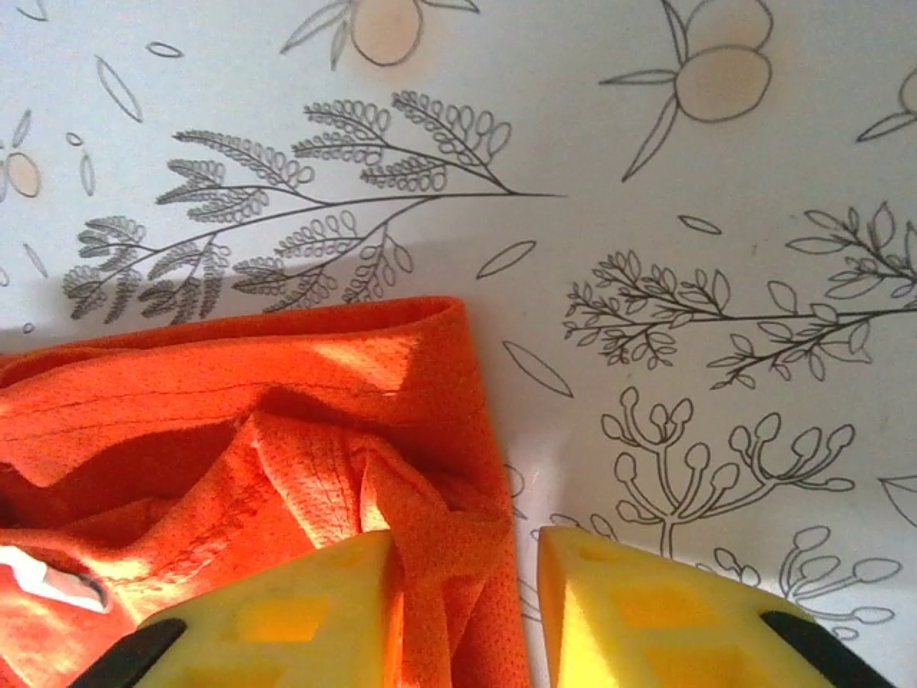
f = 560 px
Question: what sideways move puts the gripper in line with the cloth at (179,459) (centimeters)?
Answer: left: 6.0

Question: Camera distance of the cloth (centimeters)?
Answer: 11.7

